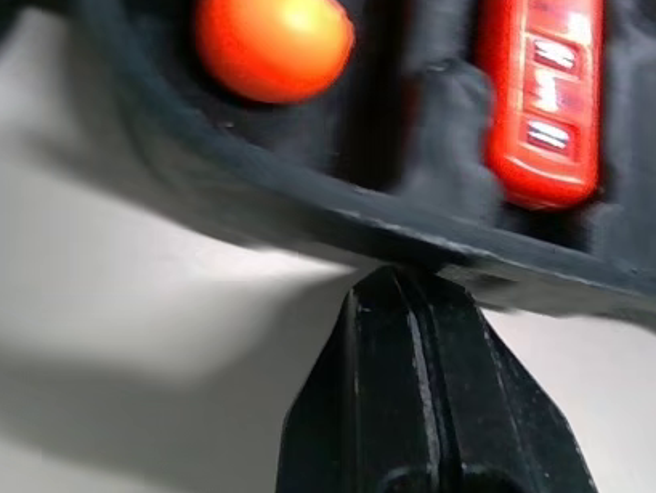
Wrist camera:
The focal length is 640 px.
From the lens, the surface at [185, 161] is about three inches away.
Seen from the camera, the surface at [470, 153] lies at a depth of three inches.
Looking through the camera, the surface at [421, 145] is about three inches away.
Subtracting the depth of the surface at [417, 440] from that of the surface at [265, 21] gives one inch.
Looking through the camera, the surface at [31, 317] is about three inches away.
A string stretched from the surface at [31, 317] to the surface at [265, 21] would measure two inches.
